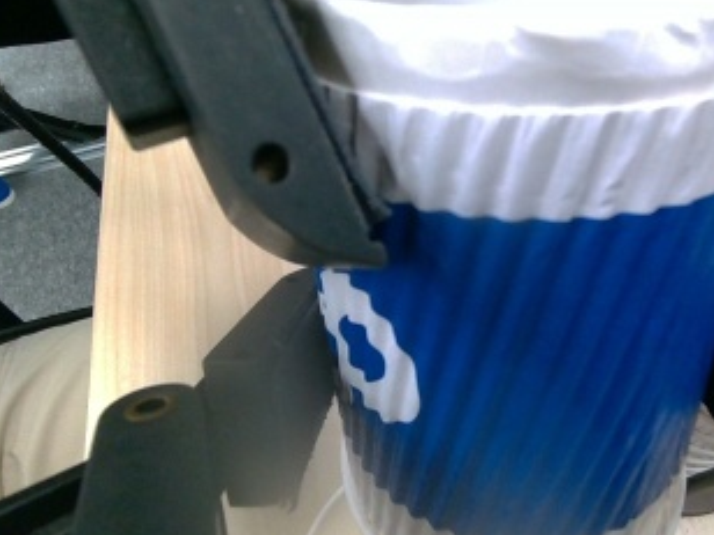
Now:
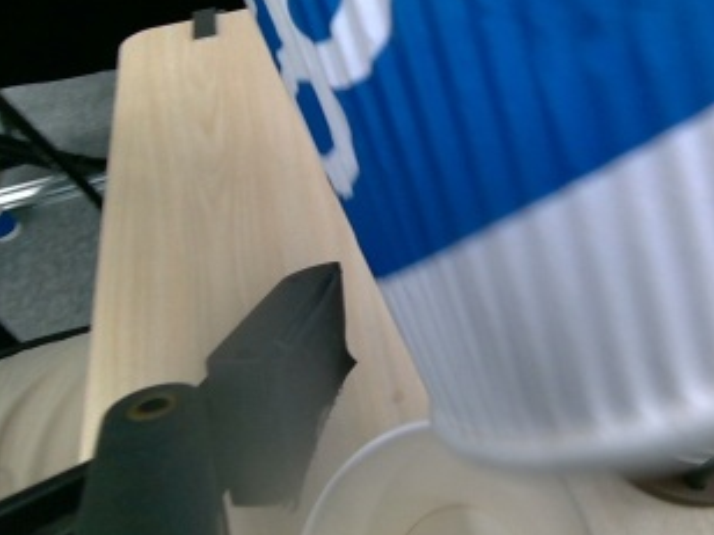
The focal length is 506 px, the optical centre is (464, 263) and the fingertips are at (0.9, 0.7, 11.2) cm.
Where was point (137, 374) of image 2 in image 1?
[137, 373]
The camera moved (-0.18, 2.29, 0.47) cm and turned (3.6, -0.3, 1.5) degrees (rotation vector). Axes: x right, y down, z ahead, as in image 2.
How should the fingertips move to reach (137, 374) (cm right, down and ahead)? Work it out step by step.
Same point in image 1: (137, 373)
Lens distortion: small
Corrected for the turn = (137, 373) rotated by (-3.6, 0.3, -1.5) degrees = (139, 415)
Disparity in y = 415 - 374 = 41 px
Pixels from centre = 415 - 263 = 152 px
Depth = (focal length × move down - pixels from centre × move ahead) / disparity = (506 × 2.29 - 152 × 0.47) / 41 = (1158.74 - 71.44) / 41 = 1087.3 / 41 = 26.5 cm
Right of the camera ≈ -17.3 cm
Down from the camera ≈ 5.9 cm
Offset = (right, down, depth) - fingertips = (-17.3, 5.9, 26.5) - (0.9, 0.7, 11.2) = (-18.2, 5.2, 15.3) cm
Would closing now pinch that exact spot? no
